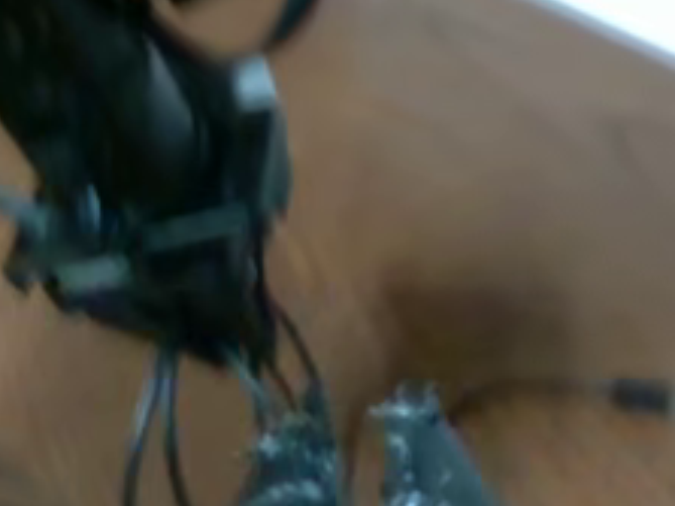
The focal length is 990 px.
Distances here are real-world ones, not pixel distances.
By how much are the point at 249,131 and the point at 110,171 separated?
6.0cm

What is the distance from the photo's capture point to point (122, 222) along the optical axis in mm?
322

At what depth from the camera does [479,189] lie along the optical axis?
64.3cm

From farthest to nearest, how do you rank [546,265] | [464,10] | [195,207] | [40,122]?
[464,10], [546,265], [195,207], [40,122]

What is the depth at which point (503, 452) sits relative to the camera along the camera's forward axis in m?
0.493

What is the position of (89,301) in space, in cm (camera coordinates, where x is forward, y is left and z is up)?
(34.1, 8.5, -1.6)

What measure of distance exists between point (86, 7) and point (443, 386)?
1.022 feet

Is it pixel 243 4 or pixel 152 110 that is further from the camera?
pixel 243 4

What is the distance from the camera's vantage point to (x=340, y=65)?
775 mm

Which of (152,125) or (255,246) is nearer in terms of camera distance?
(152,125)

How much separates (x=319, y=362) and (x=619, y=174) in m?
0.238

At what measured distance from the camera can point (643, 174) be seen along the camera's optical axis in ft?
2.082

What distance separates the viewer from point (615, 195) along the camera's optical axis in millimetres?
622

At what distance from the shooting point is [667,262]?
575 mm

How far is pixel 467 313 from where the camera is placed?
564 mm

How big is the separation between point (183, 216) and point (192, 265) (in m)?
0.016

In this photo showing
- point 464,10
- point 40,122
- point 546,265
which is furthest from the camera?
point 464,10

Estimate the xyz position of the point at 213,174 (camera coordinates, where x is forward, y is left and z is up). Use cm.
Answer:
(33.8, 4.3, 2.8)

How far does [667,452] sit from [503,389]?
0.085m

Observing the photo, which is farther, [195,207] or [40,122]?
[195,207]

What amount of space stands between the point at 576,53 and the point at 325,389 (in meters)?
0.368

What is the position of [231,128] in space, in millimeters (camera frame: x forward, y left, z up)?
(350, 38, 45)

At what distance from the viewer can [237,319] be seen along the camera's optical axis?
36.4 centimetres
